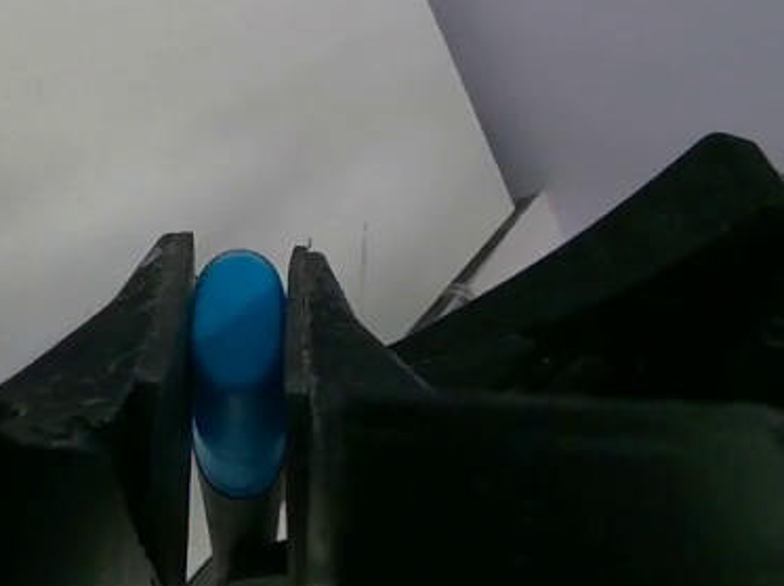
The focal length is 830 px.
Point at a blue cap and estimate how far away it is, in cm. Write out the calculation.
Pixel: (240, 290)
Edges: (238, 253), (238, 496)
Size in pixels = 496 - 253 = 243 px
Real size ≈ 3.7 cm
Depth = focal length · real size / size in pixels = 830 · 3.7 / 243 = 12.6 cm
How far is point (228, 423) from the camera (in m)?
0.114
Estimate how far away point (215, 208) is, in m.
0.489
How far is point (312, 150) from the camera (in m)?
0.567
